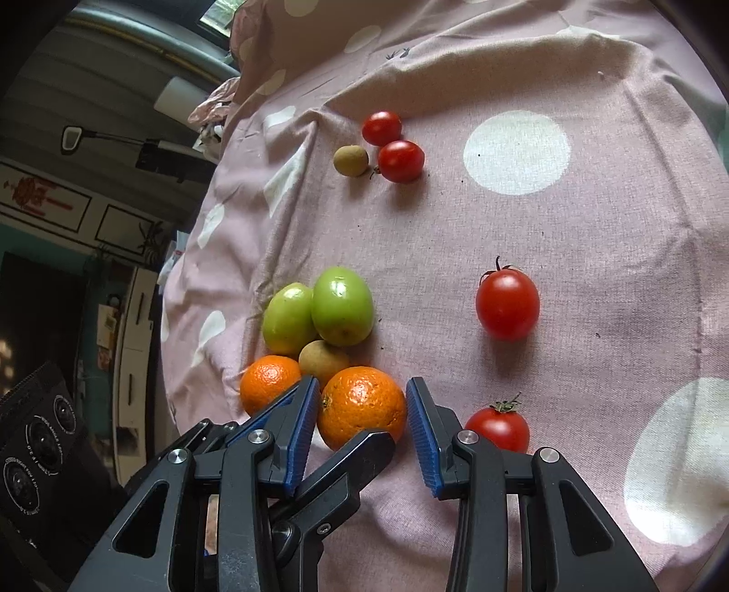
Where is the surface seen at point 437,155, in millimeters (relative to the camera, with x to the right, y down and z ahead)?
(48, -102, 158)

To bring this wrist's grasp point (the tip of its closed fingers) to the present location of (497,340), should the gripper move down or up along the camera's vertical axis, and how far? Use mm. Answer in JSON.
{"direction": "up", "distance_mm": 24}

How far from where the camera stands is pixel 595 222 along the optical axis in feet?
0.30

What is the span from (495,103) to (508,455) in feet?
0.66

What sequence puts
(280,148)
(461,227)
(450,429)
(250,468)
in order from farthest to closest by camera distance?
(280,148) > (461,227) > (450,429) > (250,468)

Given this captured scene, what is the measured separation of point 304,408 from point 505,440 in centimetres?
7.3

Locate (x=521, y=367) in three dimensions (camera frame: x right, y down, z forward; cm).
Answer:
(6.7, 2.3, 10.5)

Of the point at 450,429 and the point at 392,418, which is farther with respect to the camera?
the point at 392,418

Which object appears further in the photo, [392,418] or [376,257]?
[376,257]

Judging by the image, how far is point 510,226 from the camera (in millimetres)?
122

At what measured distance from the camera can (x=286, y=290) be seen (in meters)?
0.16

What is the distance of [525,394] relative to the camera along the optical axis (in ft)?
0.33

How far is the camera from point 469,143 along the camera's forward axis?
0.14 m

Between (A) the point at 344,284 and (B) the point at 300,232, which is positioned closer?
(A) the point at 344,284

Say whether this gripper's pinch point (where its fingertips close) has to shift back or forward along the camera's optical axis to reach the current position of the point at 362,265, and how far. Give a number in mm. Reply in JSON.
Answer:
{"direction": "forward", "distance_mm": 43}

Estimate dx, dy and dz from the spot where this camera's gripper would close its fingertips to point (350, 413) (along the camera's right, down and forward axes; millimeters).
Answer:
(-6, 3, -24)

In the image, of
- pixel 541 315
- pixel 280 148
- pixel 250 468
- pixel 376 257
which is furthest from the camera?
pixel 280 148

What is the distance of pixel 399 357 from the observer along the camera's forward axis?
142 millimetres

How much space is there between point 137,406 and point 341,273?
7.034 ft

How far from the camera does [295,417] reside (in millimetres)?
88

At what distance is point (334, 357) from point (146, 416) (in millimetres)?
2171

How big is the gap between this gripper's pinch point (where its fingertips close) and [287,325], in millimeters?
61

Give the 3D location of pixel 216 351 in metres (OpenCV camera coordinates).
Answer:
(-0.119, 0.032, 0.205)

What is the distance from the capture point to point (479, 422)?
93 mm

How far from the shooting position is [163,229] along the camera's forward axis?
1.71 m

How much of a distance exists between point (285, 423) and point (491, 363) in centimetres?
8.8

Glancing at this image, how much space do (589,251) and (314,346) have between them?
0.479ft
